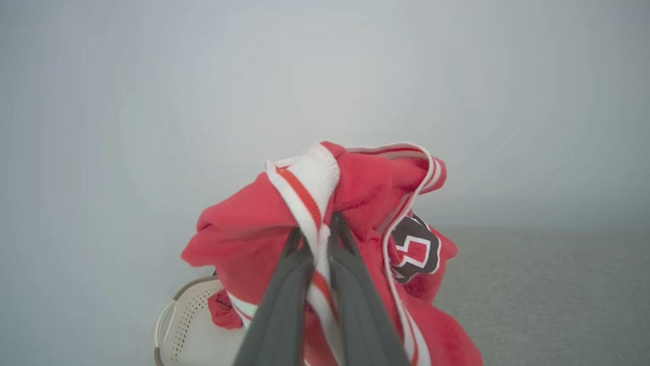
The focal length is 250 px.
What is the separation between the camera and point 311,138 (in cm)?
54.6

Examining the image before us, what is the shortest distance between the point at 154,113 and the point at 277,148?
0.835 ft

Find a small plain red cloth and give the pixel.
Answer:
(221, 310)

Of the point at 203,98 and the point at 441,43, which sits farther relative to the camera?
the point at 203,98

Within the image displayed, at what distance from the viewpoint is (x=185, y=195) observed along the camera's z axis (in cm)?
62.9

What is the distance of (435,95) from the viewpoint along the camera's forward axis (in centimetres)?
44.2

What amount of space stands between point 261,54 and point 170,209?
470mm

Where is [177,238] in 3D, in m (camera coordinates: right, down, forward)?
(-0.409, 0.122, 0.686)

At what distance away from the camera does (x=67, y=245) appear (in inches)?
17.14

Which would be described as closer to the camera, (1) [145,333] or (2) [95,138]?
(2) [95,138]

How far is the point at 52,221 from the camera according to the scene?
40.7 centimetres

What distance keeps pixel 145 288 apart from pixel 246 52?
0.60 meters

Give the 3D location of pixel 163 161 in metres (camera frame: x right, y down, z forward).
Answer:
(-0.363, -0.074, 0.555)

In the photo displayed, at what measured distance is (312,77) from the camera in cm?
45.4

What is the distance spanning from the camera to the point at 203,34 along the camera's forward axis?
16.79 inches

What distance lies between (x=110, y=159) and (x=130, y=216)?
13.7 centimetres

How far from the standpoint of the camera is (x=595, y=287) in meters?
0.33

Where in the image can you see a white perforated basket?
(188, 325)
